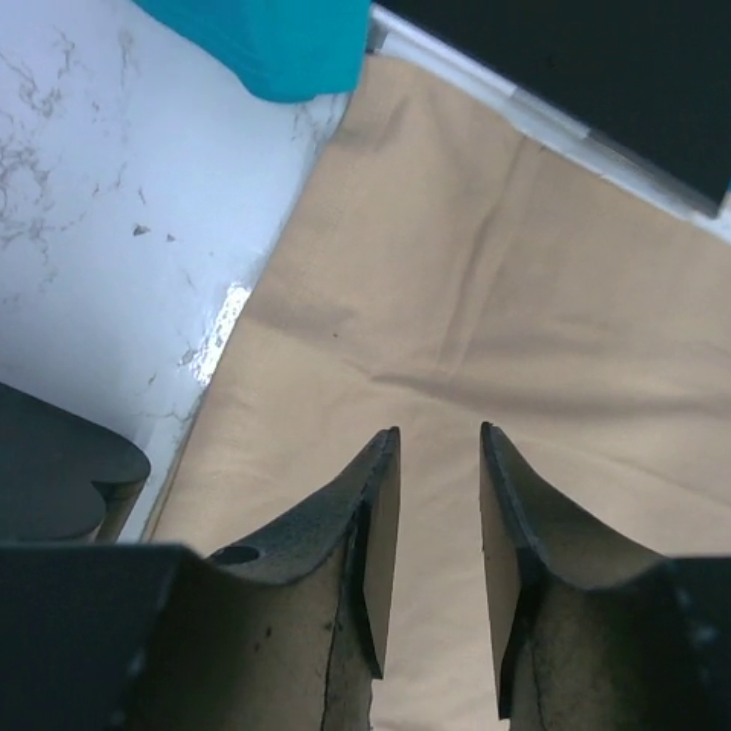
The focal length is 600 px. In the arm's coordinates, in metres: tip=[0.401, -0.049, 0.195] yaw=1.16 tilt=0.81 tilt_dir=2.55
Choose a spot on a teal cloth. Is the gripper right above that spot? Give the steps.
Teal cloth: at (291, 49)
Going straight down, the gripper lands at: (381, 374)
Gap right in the picture ≈ -0.042 m
Gap up in the picture ≈ 0.149 m
Picture right, in the arm's axes = (cos(yaw), sin(yaw)) = (cos(1.16), sin(1.16)) = (0.399, 0.917)
Picture up, in the arm's axes = (-sin(yaw), cos(yaw)) = (-0.917, 0.399)
Move = gap right × picture right + gap up × picture up = -0.042 × (0.399, 0.917) + 0.149 × (-0.917, 0.399) = (-0.153, 0.021) m
Target = tip + move = (0.401, -0.049) + (-0.153, 0.021) = (0.248, -0.028) m
Distance to move = √((-0.153)² + 0.021²) = 0.154 m
Lined up (within 0.02 m)? 0.154 ≥ 0.02, so no
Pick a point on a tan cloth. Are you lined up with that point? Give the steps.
Tan cloth: at (457, 280)
Going straight down, the gripper lands at: (381, 374)
Gap right in the picture ≈ 0.042 m
Gap up in the picture ≈ 0.050 m
Picture right, in the arm's axes = (cos(yaw), sin(yaw)) = (cos(1.16), sin(1.16)) = (0.399, 0.917)
Picture up, in the arm's axes = (-sin(yaw), cos(yaw)) = (-0.917, 0.399)
Move = gap right × picture right + gap up × picture up = 0.042 × (0.399, 0.917) + 0.050 × (-0.917, 0.399) = (-0.029, 0.058) m
Target = tip + move = (0.401, -0.049) + (-0.029, 0.058) = (0.372, 0.009) m
Distance to move = √((-0.029)² + 0.058²) = 0.065 m
Lined up (within 0.02 m)? 0.065 ≥ 0.02, so no
